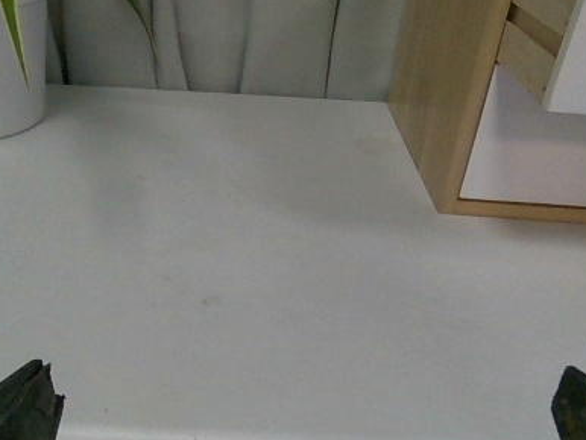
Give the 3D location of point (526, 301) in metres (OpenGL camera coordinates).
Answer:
(0.144, -0.051, -0.386)

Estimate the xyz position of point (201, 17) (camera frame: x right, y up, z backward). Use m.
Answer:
(-0.097, 0.211, -0.644)

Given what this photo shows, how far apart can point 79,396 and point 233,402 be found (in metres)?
0.074

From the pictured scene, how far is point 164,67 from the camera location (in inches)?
26.26

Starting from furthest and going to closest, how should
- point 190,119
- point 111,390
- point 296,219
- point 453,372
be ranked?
point 190,119, point 296,219, point 453,372, point 111,390

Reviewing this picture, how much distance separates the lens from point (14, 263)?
14.50 inches

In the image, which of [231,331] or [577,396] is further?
[231,331]

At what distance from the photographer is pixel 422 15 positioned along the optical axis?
56.1cm

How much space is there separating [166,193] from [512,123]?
25.6cm

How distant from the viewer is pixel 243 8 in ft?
2.107

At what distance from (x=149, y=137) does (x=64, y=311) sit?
0.265m

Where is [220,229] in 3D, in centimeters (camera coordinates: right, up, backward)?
(-5.2, -0.7, -42.9)

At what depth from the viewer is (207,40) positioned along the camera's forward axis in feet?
2.161

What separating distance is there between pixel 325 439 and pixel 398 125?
0.421 metres

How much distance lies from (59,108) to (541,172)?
17.58 inches

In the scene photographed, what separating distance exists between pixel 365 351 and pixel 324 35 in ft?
1.386

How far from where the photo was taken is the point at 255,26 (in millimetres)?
648

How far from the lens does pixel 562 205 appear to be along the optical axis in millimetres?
473

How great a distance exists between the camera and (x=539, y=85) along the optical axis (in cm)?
34.8

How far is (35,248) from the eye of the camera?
1.267 ft

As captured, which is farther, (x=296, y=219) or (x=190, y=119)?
(x=190, y=119)

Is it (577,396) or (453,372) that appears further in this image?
(453,372)

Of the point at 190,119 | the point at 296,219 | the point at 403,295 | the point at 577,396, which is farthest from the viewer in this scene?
the point at 190,119
